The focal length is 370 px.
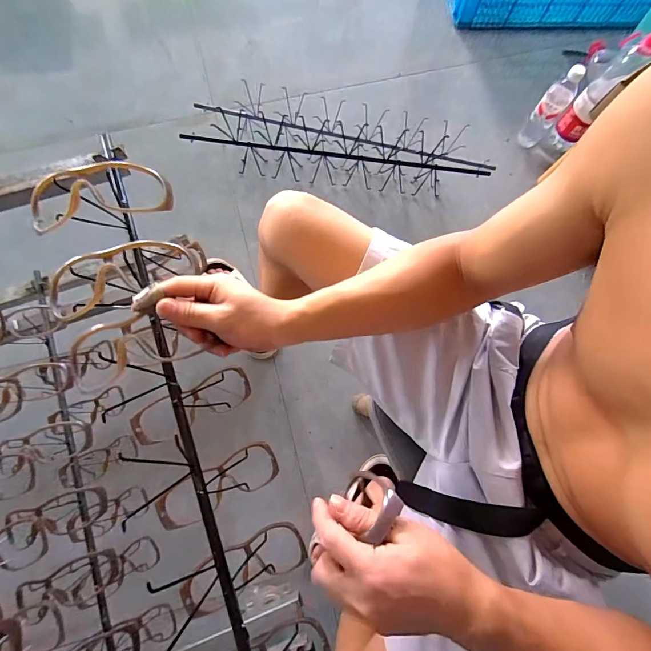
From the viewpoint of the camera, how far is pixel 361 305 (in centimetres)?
36.9

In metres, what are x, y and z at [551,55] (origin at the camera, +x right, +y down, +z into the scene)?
(0.678, -0.810, 1.120)

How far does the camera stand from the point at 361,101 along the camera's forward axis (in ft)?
3.403

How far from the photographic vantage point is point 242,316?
330 millimetres

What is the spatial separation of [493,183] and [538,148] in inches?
6.96

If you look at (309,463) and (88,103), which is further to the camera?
(88,103)

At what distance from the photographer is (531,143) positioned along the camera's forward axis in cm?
100.4

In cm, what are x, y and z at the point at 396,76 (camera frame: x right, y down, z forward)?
(19.8, -69.4, 104.1)

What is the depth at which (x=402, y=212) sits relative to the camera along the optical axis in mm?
961

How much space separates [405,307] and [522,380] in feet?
0.538

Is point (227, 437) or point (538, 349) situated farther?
point (227, 437)

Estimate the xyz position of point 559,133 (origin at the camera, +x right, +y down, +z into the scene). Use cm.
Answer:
(61.6, -50.6, 98.3)

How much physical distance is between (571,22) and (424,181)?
769 millimetres

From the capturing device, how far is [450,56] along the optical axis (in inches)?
42.39

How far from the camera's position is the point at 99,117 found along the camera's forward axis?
41.21 inches

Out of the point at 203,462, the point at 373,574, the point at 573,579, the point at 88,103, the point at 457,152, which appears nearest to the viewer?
the point at 373,574

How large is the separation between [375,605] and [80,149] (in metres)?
1.117

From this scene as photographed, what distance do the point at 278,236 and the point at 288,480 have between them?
53.6 centimetres

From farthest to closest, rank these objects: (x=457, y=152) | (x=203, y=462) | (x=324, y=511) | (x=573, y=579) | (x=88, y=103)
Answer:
1. (x=88, y=103)
2. (x=457, y=152)
3. (x=203, y=462)
4. (x=573, y=579)
5. (x=324, y=511)

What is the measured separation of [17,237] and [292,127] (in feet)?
2.118

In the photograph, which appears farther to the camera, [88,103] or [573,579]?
[88,103]

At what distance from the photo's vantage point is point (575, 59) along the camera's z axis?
1.122 m

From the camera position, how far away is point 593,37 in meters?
1.111
